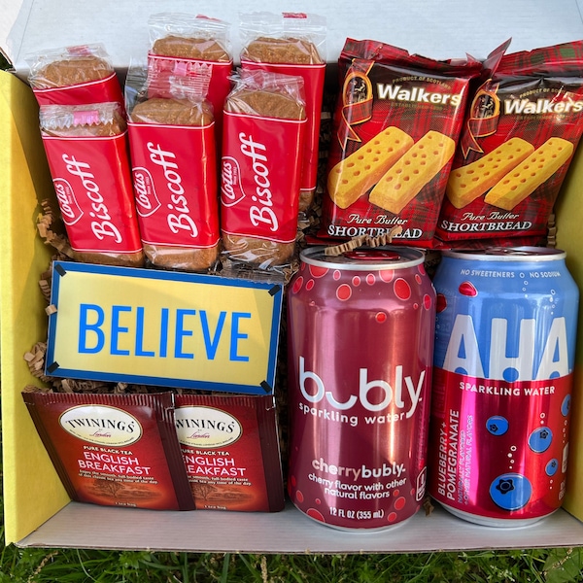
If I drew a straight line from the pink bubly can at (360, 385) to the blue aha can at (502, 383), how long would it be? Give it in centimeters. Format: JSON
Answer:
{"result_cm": 6.6}
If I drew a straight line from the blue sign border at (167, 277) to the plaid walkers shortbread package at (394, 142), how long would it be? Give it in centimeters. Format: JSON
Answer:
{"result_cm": 12.2}
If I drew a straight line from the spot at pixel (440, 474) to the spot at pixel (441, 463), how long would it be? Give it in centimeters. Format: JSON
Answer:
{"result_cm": 0.5}
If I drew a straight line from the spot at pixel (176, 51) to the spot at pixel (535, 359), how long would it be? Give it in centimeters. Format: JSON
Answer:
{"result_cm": 21.1}
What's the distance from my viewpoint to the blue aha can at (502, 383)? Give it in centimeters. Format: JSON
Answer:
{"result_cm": 38.7}
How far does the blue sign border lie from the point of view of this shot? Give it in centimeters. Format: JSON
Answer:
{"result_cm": 40.1}
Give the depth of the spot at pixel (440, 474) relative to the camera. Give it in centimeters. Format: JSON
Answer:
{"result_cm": 41.0}
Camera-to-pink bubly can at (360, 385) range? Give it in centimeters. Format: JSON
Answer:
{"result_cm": 37.5}
